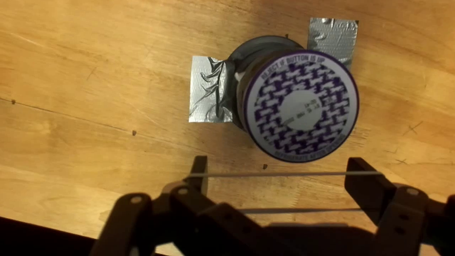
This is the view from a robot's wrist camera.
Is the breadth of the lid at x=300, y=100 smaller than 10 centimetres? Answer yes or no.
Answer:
yes
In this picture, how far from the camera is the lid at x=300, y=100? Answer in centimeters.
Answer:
Looks like 14.4 centimetres.
